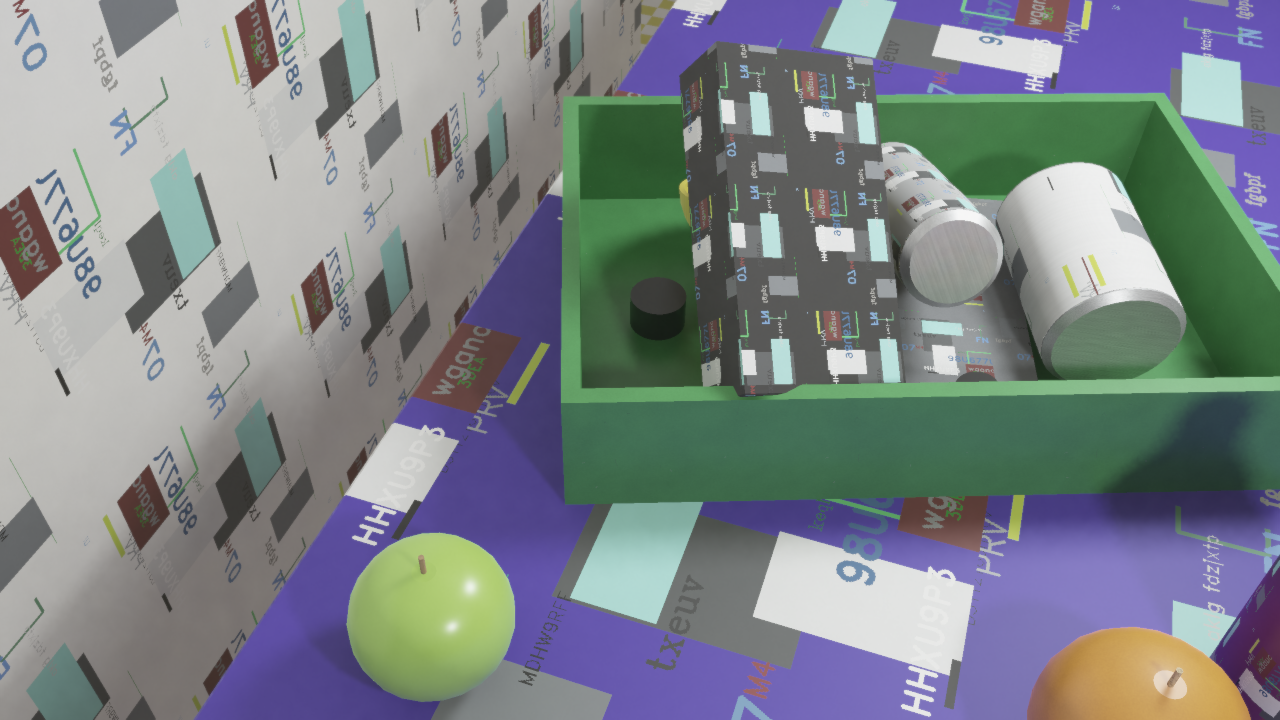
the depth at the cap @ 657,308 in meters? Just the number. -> 0.659
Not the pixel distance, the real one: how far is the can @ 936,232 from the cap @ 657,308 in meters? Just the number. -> 0.163
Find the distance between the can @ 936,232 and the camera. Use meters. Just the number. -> 0.578
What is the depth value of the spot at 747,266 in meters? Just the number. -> 0.546
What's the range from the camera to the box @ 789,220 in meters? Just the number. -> 0.559
